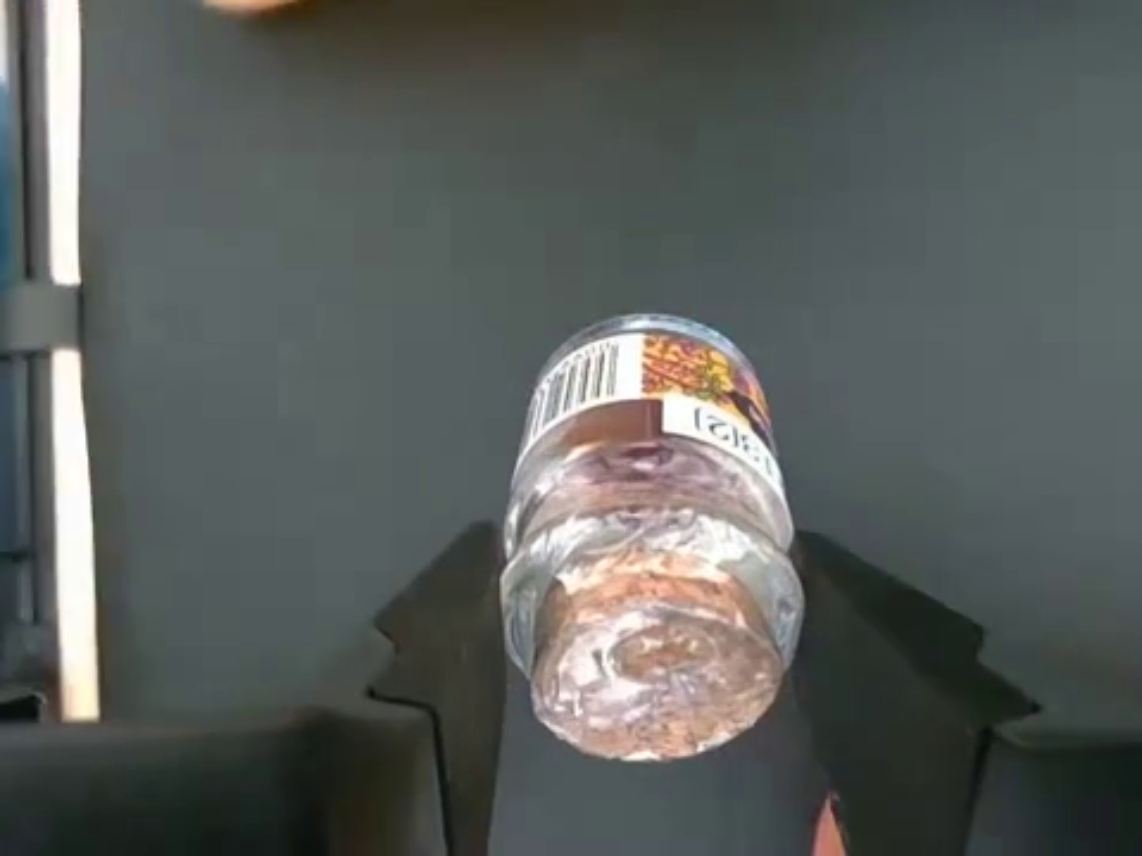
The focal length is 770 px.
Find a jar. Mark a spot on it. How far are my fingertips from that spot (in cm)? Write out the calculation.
Where the fingertips would meet: at (660, 562), depth ≈ 10.9 cm
Jar: at (655, 602), depth ≈ 8.2 cm
Ahead = object depth - fingertip depth = 8.2 - 10.9 = -2.7 cm
Right of the fingertips ≈ -0.3 cm
Down from the fingertips ≈ 0.0 cm
Distance = sqrt(ahead^2 + right^2 + down^2) = sqrt((-2.7)^2 + (-0.3)^2 + 0.0^2) = 2.7 cm
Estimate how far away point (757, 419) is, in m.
0.11
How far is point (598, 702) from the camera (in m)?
0.09
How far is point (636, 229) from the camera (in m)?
0.24
